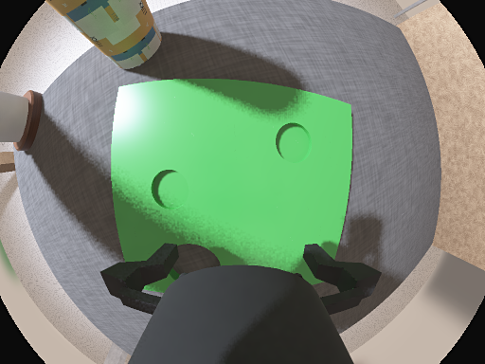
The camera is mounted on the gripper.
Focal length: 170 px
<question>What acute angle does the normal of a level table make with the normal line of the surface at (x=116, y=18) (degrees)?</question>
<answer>about 90 degrees</answer>
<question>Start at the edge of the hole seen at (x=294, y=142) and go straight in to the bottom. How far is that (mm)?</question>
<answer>about 5 mm</answer>
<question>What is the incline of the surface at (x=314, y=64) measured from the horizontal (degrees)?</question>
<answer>about 0 degrees</answer>
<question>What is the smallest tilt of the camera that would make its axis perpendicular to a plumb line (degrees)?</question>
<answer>about 79 degrees</answer>
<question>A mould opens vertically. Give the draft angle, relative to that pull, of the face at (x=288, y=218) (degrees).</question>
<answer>about 90 degrees</answer>
